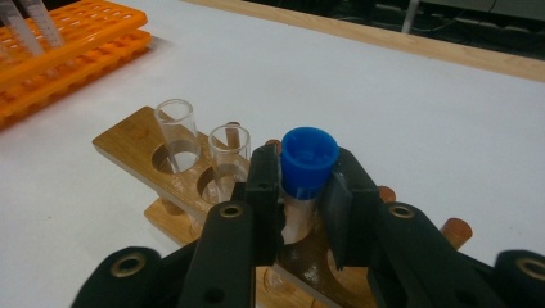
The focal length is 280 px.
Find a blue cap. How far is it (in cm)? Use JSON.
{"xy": [309, 155], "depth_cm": 8.8}
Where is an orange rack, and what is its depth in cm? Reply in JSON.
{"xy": [97, 23], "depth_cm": 33.7}
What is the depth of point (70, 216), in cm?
21.0
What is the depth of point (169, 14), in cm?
46.8
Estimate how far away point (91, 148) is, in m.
0.259
